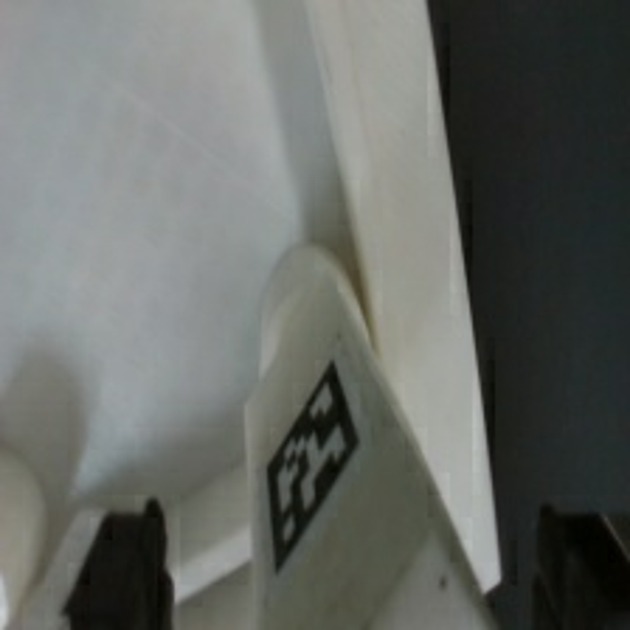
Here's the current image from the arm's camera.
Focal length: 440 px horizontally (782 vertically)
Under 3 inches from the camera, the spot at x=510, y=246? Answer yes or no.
no
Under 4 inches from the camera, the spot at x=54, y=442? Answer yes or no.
no
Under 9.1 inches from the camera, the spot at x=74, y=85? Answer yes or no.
yes
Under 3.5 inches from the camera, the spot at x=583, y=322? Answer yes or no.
no
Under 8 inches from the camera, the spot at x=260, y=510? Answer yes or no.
yes
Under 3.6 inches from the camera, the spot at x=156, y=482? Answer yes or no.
no
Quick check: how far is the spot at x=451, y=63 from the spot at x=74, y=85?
Straight line: 4.6 inches.
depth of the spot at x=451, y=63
It's 5.7 inches away.
